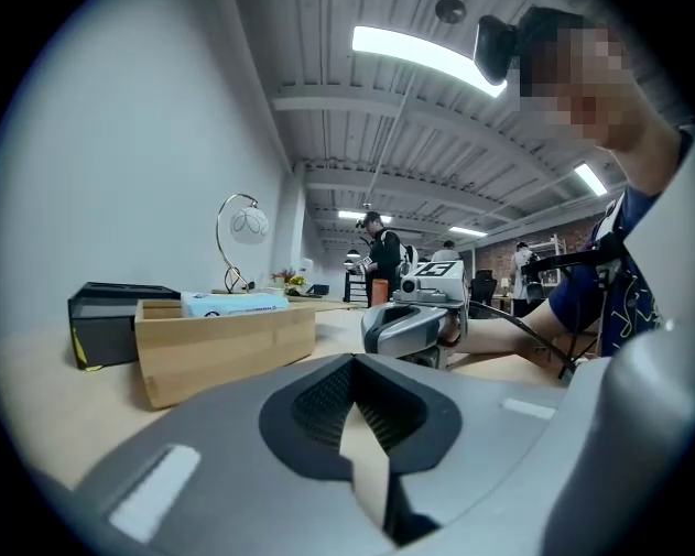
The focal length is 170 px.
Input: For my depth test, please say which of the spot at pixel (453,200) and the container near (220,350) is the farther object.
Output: The spot at pixel (453,200).
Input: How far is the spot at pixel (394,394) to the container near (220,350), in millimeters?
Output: 165 millimeters.
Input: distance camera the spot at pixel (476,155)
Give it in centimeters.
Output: 192.4 centimeters.
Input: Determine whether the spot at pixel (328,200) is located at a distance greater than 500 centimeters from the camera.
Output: Nope.
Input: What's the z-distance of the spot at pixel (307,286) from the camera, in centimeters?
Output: 167.4 centimeters.
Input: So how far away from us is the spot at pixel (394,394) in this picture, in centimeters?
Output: 7.1 centimeters.
